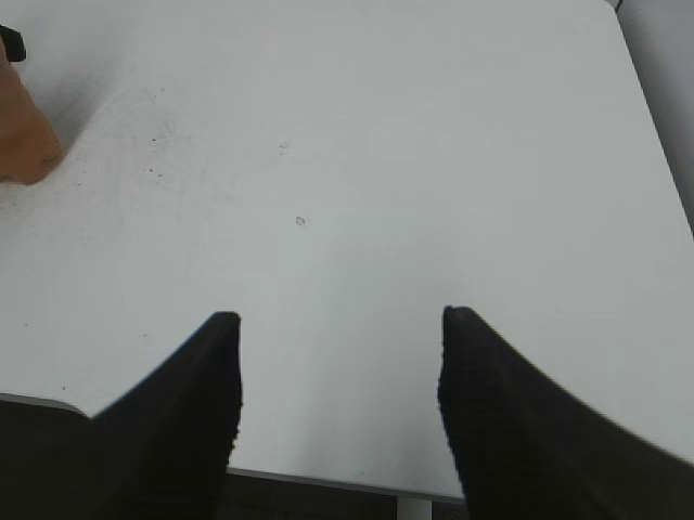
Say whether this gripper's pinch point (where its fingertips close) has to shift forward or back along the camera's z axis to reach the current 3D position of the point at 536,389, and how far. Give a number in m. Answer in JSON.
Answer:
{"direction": "back", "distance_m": 0.037}

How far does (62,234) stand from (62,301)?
5.9 cm

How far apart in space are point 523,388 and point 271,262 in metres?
0.321

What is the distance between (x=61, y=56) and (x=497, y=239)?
44.4cm

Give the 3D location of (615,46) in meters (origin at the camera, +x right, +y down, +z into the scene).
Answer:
(0.295, -0.216, 0.595)

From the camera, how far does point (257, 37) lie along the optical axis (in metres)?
0.560

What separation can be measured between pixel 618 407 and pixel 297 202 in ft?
0.886

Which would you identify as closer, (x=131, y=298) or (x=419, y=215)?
(x=131, y=298)

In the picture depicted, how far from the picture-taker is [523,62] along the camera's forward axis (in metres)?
0.565

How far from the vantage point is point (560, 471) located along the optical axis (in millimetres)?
64

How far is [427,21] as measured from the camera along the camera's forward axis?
60.0 centimetres

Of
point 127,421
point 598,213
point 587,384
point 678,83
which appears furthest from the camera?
point 678,83

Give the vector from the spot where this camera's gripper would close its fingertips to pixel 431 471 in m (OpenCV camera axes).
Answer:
(0.049, 0.111, 0.194)

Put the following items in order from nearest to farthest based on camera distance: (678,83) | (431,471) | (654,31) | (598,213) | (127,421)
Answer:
1. (127,421)
2. (431,471)
3. (598,213)
4. (678,83)
5. (654,31)

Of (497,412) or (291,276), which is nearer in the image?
(497,412)

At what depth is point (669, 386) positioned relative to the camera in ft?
1.168

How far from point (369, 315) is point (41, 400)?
0.691 ft

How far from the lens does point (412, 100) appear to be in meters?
0.517

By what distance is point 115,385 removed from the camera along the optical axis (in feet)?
1.091

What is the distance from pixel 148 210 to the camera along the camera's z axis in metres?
0.415

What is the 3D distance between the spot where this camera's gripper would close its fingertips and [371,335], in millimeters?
247

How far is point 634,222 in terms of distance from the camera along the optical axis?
0.441m

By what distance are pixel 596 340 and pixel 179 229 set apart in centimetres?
31.4

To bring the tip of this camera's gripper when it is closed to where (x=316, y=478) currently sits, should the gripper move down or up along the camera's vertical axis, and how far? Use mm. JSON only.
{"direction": "down", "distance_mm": 112}

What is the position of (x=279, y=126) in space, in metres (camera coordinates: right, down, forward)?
(-0.064, -0.104, 0.482)

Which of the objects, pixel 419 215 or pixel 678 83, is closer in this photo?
pixel 419 215

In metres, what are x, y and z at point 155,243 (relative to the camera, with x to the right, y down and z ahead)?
(-0.144, 0.002, 0.397)
